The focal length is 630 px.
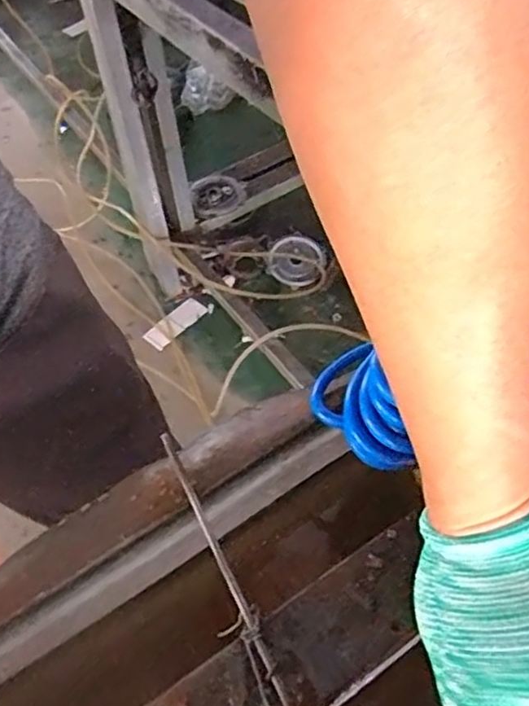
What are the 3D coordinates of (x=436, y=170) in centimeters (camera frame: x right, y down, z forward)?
(4.6, -4.9, 16.5)

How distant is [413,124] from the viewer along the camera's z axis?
0.158m

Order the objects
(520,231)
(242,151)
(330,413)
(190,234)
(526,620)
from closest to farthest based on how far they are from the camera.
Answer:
(520,231), (526,620), (330,413), (190,234), (242,151)

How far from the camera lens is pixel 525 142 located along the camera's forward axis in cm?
16.5

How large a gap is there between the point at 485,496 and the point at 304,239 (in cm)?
138.1

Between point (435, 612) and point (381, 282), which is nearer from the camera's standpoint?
point (381, 282)

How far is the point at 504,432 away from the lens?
0.220 m

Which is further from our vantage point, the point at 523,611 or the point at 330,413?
the point at 330,413

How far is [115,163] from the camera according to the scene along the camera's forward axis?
5.137 feet

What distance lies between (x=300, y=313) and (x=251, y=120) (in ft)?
2.374

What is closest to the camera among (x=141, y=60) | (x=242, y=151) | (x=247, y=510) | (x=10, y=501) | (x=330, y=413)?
(x=330, y=413)

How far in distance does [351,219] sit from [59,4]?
2.651 m

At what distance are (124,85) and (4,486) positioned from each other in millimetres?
751

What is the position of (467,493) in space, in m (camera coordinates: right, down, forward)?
(0.073, 0.050, 0.233)

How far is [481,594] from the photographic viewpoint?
24.2 cm

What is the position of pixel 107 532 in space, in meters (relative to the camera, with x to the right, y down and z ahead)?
(-0.085, 0.096, 0.345)

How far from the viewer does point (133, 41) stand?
3.469 ft

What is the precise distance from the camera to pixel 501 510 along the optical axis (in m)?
0.236

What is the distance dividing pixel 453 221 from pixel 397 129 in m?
0.031

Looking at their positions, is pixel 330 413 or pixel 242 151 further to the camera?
pixel 242 151

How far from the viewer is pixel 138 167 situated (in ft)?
3.943

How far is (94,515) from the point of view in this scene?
1.166 ft

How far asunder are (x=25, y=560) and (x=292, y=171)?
4.305ft
